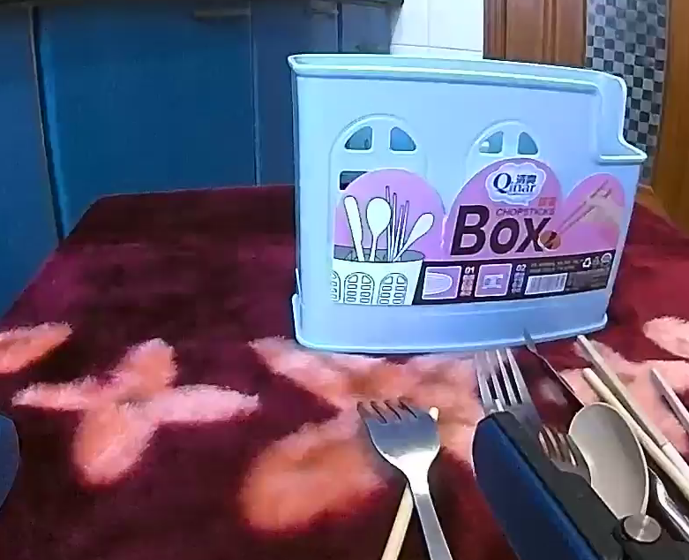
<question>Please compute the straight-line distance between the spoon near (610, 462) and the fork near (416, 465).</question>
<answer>approximately 3.0 in</answer>
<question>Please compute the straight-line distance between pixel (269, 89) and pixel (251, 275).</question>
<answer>approximately 30.2 in</answer>
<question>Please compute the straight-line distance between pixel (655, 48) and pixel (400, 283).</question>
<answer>approximately 58.6 in</answer>
